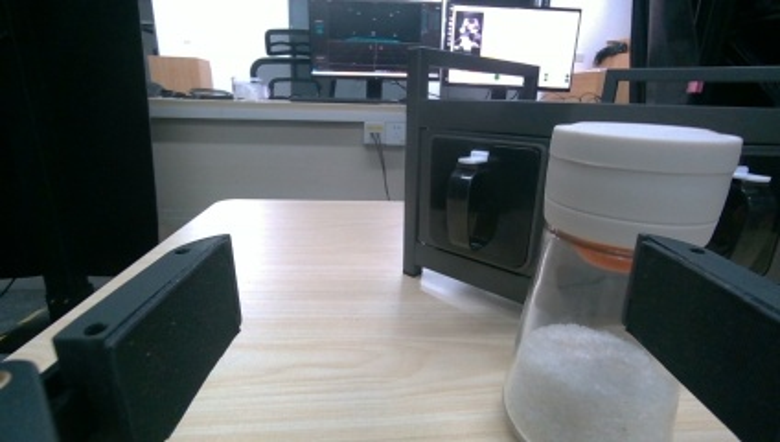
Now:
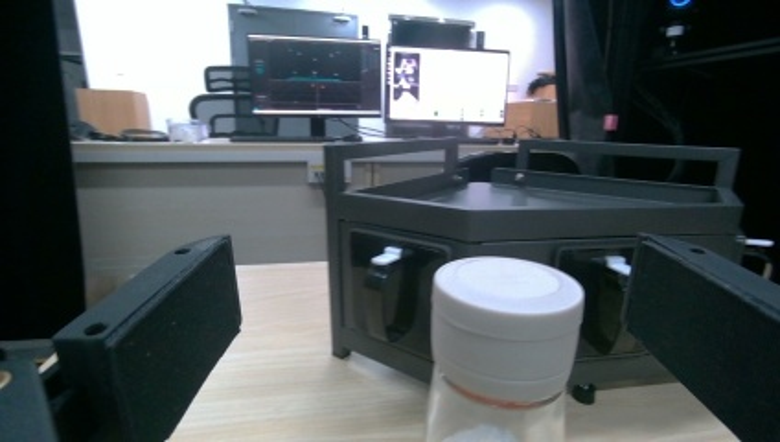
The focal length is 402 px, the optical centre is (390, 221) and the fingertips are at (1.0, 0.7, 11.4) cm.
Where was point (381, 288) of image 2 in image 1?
[467, 190]
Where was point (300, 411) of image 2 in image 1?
[375, 314]
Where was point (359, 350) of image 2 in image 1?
[433, 267]
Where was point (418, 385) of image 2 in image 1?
[493, 301]
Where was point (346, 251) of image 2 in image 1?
[426, 162]
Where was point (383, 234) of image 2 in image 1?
[469, 138]
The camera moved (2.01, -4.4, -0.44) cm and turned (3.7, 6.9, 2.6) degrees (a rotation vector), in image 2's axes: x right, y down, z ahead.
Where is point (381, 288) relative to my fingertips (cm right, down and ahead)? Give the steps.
In image 1: (467, 190)
Lens distortion: small
Without the rotation = (467, 190) rotated by (-3.7, -6.9, -2.6) degrees = (417, 214)
Parallax in y = 214 - 288 = -74 px
Pixels from centre = 214 - 221 = -7 px
Depth = (focal length · move down - pixels from centre · move ahead) / parallax = (402 · (-4.4) - (-7) · (-0.44)) / (-74) = (-1768.8 - 3.08) / (-74) = -1771.88 / (-74) = 23.9 cm
Right of the camera = (x - centre x) · depth / focal length = (381 - 390) · 23.9 / 402 = -0.5 cm
Down from the camera = (y - centre y) · depth / focal length = (288 - 221) · 23.9 / 402 = 4.0 cm
From the fingertips = (right, down, depth) - fingertips = (-0.5, 4.0, 23.9) - (1.0, 0.7, 11.4) = (-1.5, 3.3, 12.5) cm
Between the fingers? no
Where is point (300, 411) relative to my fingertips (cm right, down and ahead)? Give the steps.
In image 1: (375, 314)
Lens distortion: small
Without the rotation = (375, 314) rotated by (-3.7, -6.9, -2.6) degrees = (330, 345)
Parallax in y = 345 - 411 = -66 px
Pixels from centre = 345 - 221 = 124 px
Depth = (focal length · move down - pixels from centre · move ahead) / parallax = (402 · (-4.4) - 124 · (-0.44)) / (-66) = (-1768.8 - (-54.56)) / (-66) = -1714.24 / (-66) = 26.0 cm
Right of the camera = (x - centre x) · depth / focal length = (300 - 390) · 26.0 / 402 = -5.8 cm
Down from the camera = (y - centre y) · depth / focal length = (411 - 221) · 26.0 / 402 = 12.3 cm
From the fingertips = (right, down, depth) - fingertips = (-5.8, 12.3, 26.0) - (1.0, 0.7, 11.4) = (-6.8, 11.6, 14.6) cm
Between the fingers? no
